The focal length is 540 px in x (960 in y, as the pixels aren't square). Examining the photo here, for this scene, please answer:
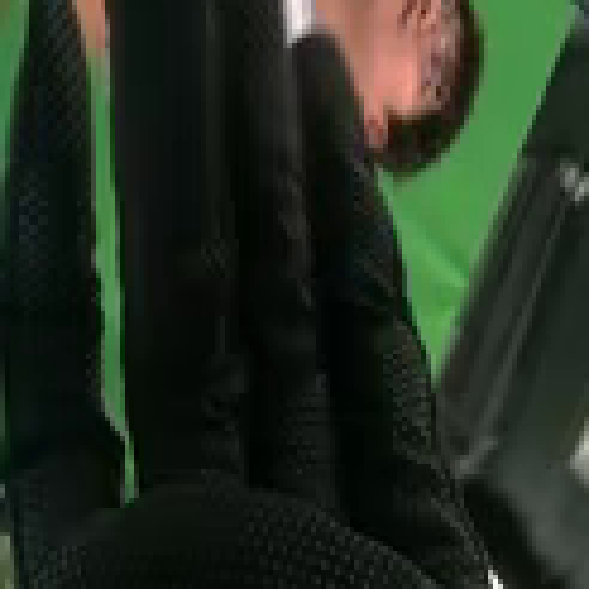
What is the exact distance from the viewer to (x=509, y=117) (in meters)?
1.476

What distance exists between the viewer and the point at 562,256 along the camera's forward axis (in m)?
2.471

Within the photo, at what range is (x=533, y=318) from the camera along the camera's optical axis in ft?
8.284

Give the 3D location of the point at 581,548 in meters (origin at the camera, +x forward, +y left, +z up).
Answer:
(2.069, -1.022, -0.509)

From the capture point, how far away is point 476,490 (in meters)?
2.556

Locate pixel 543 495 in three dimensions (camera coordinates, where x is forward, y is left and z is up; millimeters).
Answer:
(2258, -974, -443)

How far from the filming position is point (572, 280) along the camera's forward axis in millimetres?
2395

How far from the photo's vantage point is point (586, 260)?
2.346m

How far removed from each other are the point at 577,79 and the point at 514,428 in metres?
0.945

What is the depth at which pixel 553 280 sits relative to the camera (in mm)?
2485

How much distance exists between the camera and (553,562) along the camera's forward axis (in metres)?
2.166

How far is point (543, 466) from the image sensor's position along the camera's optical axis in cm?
228.5

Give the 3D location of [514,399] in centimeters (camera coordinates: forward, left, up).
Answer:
(250.4, -96.3, -25.7)

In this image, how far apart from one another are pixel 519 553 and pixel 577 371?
470 mm

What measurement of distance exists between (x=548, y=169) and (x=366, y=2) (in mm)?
2151
